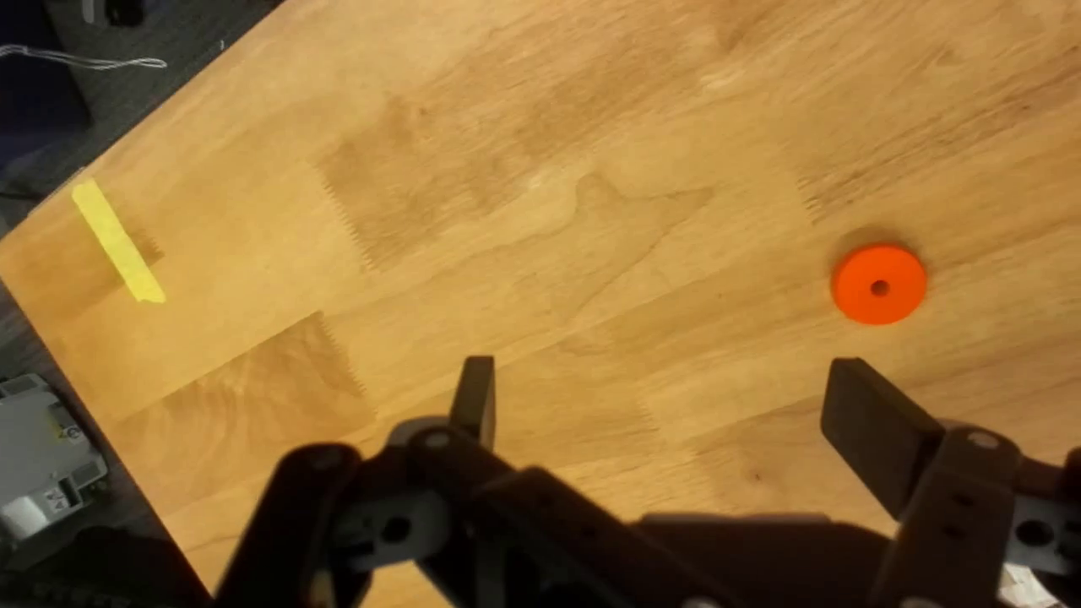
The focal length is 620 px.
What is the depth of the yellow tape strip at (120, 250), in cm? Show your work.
Actual size ≈ 8.7 cm
Opposite edges: (79, 184), (153, 302)
Size in the image = √((153 − 79)² + (302 − 184)²) = 139 px
Depth = focal length × actual size ÷ size in the image = 620 × 8.7 ÷ 139 = 38.8 cm
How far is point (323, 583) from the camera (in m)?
0.083
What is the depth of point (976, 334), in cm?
27.5
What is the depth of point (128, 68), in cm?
122.4
